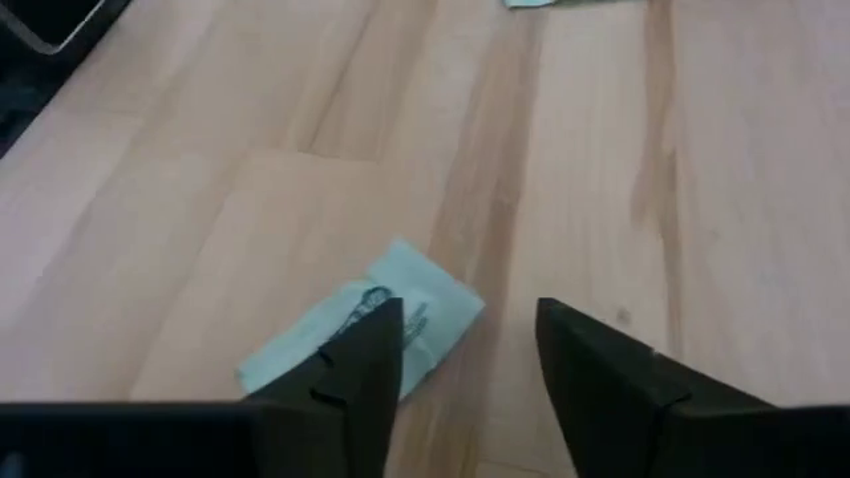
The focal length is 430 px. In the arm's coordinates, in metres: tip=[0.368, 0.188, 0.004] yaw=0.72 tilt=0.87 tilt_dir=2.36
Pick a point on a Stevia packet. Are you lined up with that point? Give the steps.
Stevia packet: at (423, 288)
Going straight down, the gripper lands at: (467, 323)
Gap right in the image ~ -0.013 m
Gap up in the image ~ 0.010 m
Image right, in the arm's axes = (cos(yaw), sin(yaw)) = (cos(0.72), sin(0.72)) = (0.752, 0.659)
Image up, in the arm's axes = (-sin(yaw), cos(yaw)) = (-0.659, 0.752)
Move = gap right * image right + gap up * image up = -0.013 * (0.752, 0.659) + 0.010 * (-0.659, 0.752) = (-0.016, -0.001) m
Target = tip + move = (0.368, 0.188) + (-0.016, -0.001) = (0.352, 0.187) m
Length of the move = sqrt((-0.016)**2 + (-0.001)**2) = 0.016 m
Lined up (within 0.02 m)? 0.016 < 0.02, so yes
